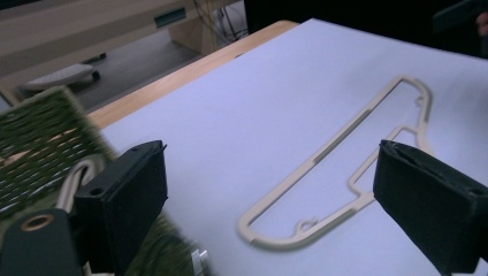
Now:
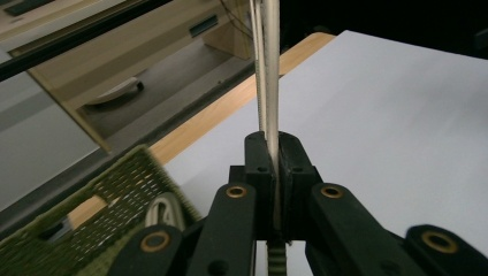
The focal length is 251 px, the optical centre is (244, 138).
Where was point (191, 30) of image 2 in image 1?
[156, 19]
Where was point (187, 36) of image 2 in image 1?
[151, 25]
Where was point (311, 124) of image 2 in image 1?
[271, 97]
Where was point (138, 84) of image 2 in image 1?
[94, 73]
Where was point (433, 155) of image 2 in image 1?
[393, 128]
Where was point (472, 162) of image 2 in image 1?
[430, 135]
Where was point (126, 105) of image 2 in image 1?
[77, 94]
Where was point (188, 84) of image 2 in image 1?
[150, 77]
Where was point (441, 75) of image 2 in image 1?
[400, 60]
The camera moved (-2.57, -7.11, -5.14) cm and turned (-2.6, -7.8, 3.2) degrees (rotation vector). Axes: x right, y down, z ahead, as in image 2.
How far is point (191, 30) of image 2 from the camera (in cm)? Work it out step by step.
Match in image 1: (156, 19)
Lens distortion: small
Corrected for the turn = (156, 19) rotated by (2.6, 7.8, -3.2) degrees = (185, 14)
Disparity in y = 14 - 30 = -16 px
Pixels from centre = 14 - 138 = -124 px
Depth = (focal length × move down - pixels from centre × move ahead) / disparity = (251 × (-7.11) - (-124) × (-5.14)) / (-16) = (-1784.61 - 637.36) / (-16) = -2421.97 / (-16) = 151.4 cm
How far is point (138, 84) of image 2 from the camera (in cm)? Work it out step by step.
Match in image 1: (94, 73)
Lens distortion: small
Corrected for the turn = (94, 73) rotated by (2.6, 7.8, -3.2) degrees = (132, 73)
Disparity in y = 73 - 84 = -11 px
Pixels from centre = 73 - 138 = -65 px
Depth = (focal length × move down - pixels from centre × move ahead) / disparity = (251 × (-7.11) - (-65) × (-5.14)) / (-11) = (-1784.61 - 334.1) / (-11) = -2118.71 / (-11) = 192.6 cm
